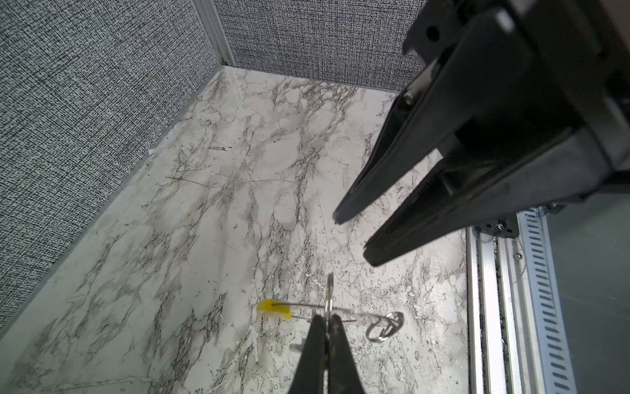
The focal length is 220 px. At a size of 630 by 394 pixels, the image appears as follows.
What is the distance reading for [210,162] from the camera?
504 millimetres

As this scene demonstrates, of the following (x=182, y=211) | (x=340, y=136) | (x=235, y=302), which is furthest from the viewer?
(x=340, y=136)

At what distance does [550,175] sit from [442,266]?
1.147ft

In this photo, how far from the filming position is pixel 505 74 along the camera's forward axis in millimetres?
68

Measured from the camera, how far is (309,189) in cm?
46.1

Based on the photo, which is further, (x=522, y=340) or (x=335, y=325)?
(x=522, y=340)

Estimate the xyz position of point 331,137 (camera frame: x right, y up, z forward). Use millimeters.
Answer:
(18, 145, 526)

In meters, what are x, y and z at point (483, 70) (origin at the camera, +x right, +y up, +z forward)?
(0.050, 0.039, 0.069)

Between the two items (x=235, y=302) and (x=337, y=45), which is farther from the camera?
(x=337, y=45)

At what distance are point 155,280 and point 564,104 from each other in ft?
1.680

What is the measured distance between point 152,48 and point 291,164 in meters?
0.425

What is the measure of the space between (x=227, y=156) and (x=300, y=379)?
518 millimetres

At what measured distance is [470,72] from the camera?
0.070 m

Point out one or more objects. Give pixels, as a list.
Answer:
- keyring (275, 309)

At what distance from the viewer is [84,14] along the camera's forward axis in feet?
1.323

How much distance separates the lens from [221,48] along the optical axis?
2.281ft

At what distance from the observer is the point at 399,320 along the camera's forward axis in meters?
0.335

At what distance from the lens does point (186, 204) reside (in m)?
0.453
